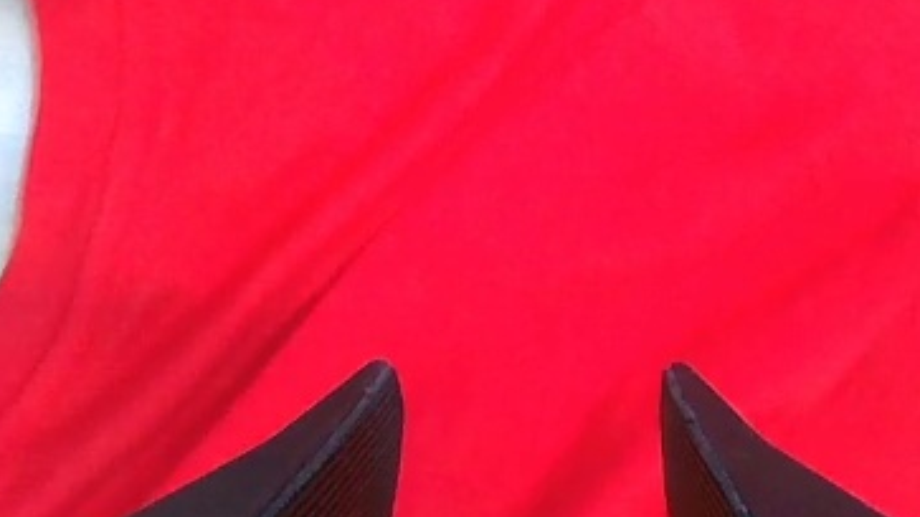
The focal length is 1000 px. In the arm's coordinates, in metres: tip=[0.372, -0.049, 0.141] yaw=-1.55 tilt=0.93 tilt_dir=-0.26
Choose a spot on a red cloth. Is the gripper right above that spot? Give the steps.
Red cloth: at (546, 21)
Going straight down, the gripper lands at: (389, 333)
Offset right in the picture ~ 0.043 m
Offset up in the picture ~ 0.084 m
Picture right, in the arm's axes = (cos(yaw), sin(yaw)) = (cos(-1.55), sin(-1.55)) = (0.021, -1.000)
Picture up, in the arm's axes = (-sin(yaw), cos(yaw)) = (1.000, 0.021)
Move = offset right * picture right + offset up * picture up = 0.043 * (0.021, -1.000) + 0.084 * (1.000, 0.021) = (0.085, -0.041) m
Goal = tip + move = (0.372, -0.049) + (0.085, -0.041) = (0.457, -0.090) m
Distance to move = sqrt(0.085**2 + (-0.041)**2) = 0.094 m
Lined up (within 0.02 m)? 0.094 >= 0.02, so no
